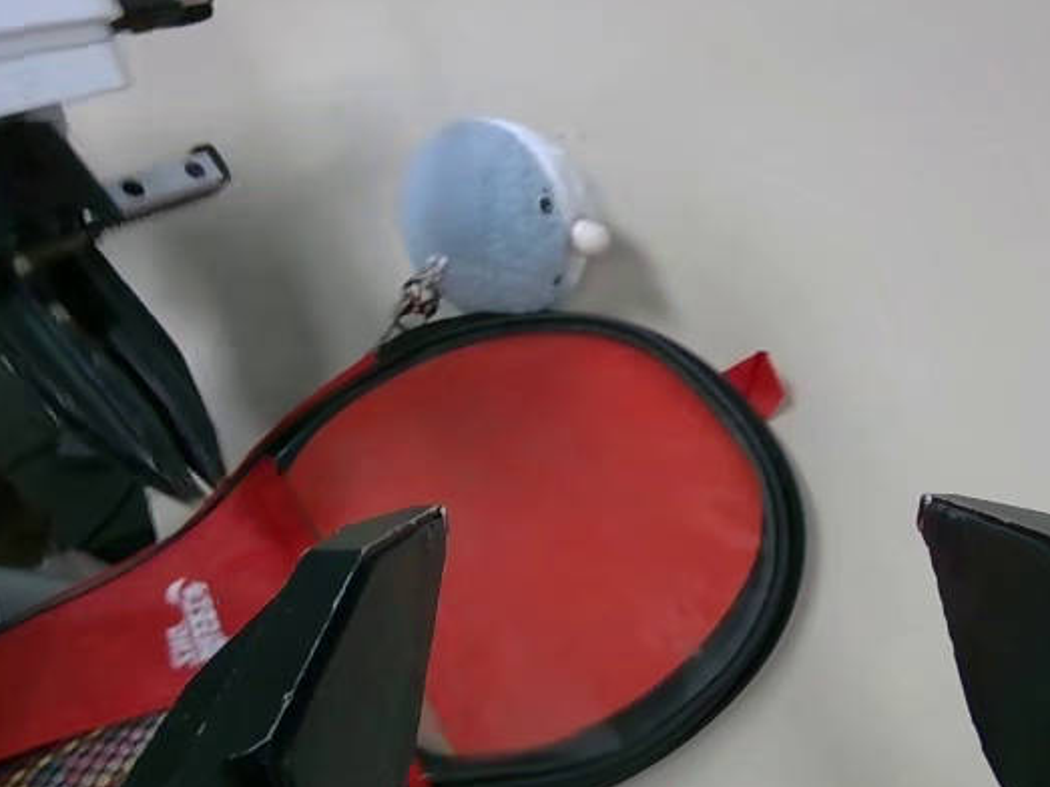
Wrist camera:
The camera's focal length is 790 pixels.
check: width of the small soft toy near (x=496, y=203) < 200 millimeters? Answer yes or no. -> yes
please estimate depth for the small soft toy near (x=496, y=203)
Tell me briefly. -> Measured from the camera, the small soft toy near (x=496, y=203) is 289 millimeters away.
